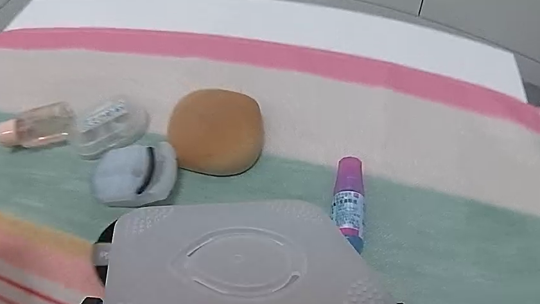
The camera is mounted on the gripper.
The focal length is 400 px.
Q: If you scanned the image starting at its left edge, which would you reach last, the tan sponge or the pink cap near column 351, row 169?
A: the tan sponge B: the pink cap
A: B: the pink cap
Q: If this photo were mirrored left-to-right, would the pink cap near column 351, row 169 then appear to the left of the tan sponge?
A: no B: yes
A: B: yes
